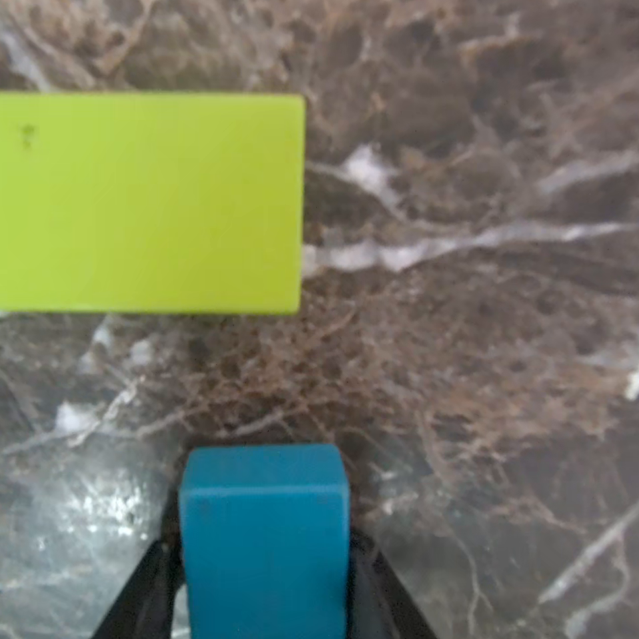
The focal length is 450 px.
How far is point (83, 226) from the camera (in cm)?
6.7
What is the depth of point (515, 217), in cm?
8.1
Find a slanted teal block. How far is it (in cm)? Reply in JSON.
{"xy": [261, 497], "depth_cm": 7.6}
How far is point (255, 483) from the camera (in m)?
0.077
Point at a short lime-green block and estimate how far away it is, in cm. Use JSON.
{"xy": [110, 202], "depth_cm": 6.6}
